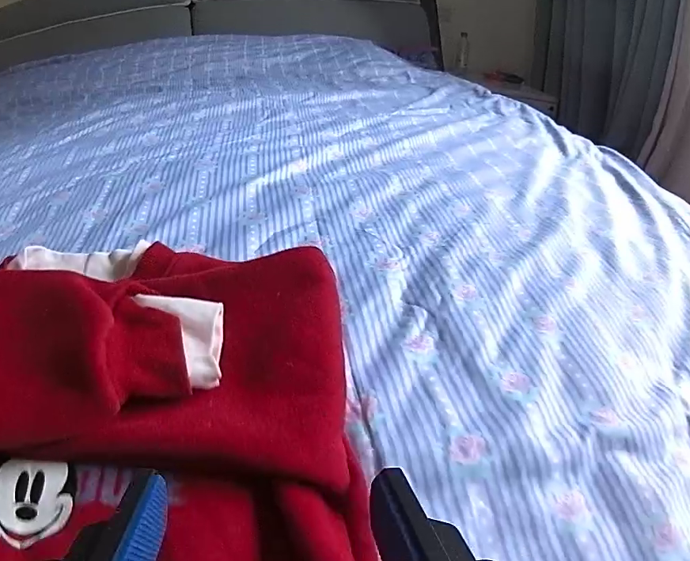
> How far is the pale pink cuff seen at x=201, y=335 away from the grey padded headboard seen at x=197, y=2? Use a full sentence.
Taking depth into account, the pale pink cuff seen at x=201, y=335 and the grey padded headboard seen at x=197, y=2 are 179.9 centimetres apart.
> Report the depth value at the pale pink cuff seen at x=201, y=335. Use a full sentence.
The depth of the pale pink cuff seen at x=201, y=335 is 25.6 centimetres.
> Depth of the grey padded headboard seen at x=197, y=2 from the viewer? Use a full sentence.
The scene depth at the grey padded headboard seen at x=197, y=2 is 159.6 centimetres.
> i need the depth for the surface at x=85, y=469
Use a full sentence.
Along the camera's viewing axis, the surface at x=85, y=469 is 20.4 centimetres out.
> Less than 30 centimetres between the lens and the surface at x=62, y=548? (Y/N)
Y
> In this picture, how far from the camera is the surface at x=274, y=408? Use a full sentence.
Looking through the camera, the surface at x=274, y=408 is about 23.5 centimetres away.
